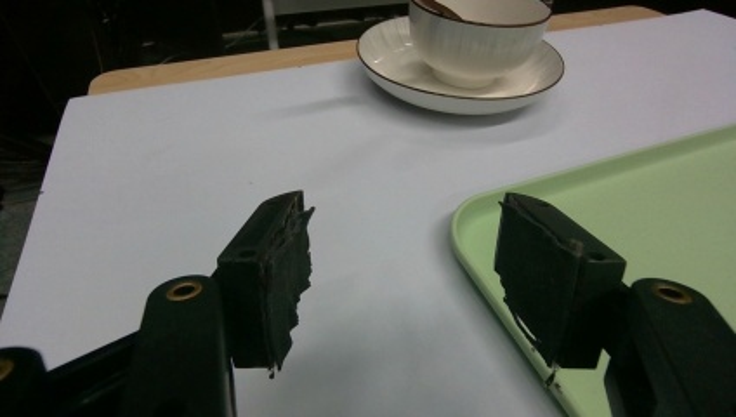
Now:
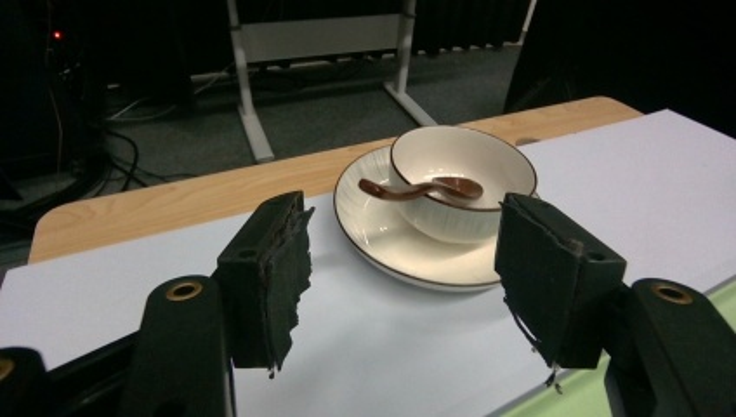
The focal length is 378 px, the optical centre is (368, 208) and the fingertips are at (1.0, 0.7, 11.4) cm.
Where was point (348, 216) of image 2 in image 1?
[370, 63]
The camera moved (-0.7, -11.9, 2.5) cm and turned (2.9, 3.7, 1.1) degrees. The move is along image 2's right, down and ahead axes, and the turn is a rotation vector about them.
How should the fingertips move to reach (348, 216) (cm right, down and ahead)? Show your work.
Same point in image 1: (370, 63)
Lens distortion: small
Without the rotation = (370, 63) rotated by (-2.9, -3.7, -1.1) degrees = (343, 85)
Parallax in y = 85 - 216 = -131 px
Pixels from centre = 85 - 208 = -123 px
Depth = (focal length · move down - pixels from centre · move ahead) / parallax = (378 · (-11.9) - (-123) · 2.5) / (-131) = (-4498.2 - (-307.5)) / (-131) = -4190.7 / (-131) = 32.0 cm
Right of the camera = (x - centre x) · depth / focal length = (348 - 368) · 32.0 / 378 = -1.7 cm
Down from the camera = (y - centre y) · depth / focal length = (216 - 208) · 32.0 / 378 = 0.7 cm
Offset = (right, down, depth) - fingertips = (-1.7, 0.7, 32.0) - (1.0, 0.7, 11.4) = (-2.7, 0.0, 20.6) cm
Would the fingertips close on that exact spot? no
